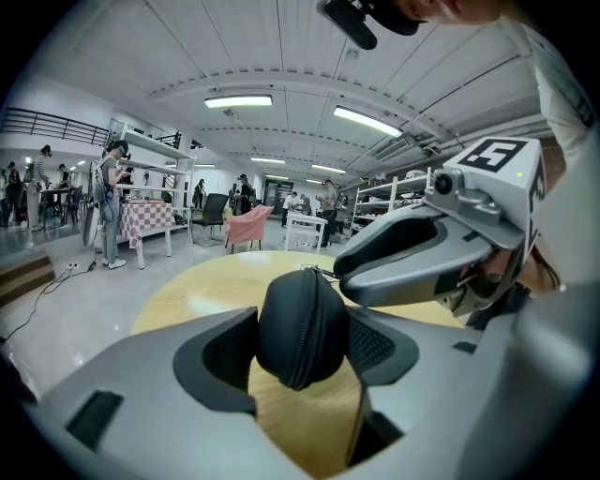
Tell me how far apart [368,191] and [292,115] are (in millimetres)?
2957

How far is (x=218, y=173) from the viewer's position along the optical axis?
4.997 meters

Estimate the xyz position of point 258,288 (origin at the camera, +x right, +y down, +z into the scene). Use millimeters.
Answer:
(-80, 96, 261)

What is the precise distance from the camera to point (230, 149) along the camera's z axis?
449.9 centimetres

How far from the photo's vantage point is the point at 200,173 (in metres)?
4.934

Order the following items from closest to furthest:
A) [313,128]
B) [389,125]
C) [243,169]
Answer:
1. [389,125]
2. [313,128]
3. [243,169]

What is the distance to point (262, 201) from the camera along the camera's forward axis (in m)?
5.463

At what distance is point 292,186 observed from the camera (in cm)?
531.3

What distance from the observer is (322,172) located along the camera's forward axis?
514.9 centimetres

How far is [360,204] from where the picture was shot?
4.273m

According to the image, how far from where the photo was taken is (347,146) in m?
3.314

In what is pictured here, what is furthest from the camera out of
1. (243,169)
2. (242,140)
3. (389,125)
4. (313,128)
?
(243,169)

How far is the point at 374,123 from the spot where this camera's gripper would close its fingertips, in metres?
2.784

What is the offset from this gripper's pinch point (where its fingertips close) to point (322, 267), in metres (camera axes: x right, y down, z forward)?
(0.060, 0.032, 0.306)

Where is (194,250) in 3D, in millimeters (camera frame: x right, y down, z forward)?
(-1772, 198, 2080)

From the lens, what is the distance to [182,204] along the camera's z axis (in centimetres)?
311.6

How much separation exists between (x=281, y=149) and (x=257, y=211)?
10.377 ft

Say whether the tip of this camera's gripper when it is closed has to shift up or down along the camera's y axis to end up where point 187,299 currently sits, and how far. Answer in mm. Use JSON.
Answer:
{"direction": "down", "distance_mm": 41}

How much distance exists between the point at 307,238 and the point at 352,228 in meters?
1.853

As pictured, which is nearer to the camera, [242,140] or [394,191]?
[394,191]

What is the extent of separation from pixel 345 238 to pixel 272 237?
2566 millimetres

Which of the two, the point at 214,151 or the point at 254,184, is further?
the point at 254,184

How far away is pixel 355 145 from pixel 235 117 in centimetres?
301.7

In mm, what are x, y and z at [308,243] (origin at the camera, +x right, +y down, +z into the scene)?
(265, 116, 3922)

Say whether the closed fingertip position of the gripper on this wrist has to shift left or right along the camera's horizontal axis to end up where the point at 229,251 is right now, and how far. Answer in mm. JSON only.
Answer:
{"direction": "left", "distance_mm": 1240}

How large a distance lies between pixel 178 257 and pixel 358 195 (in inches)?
202.41
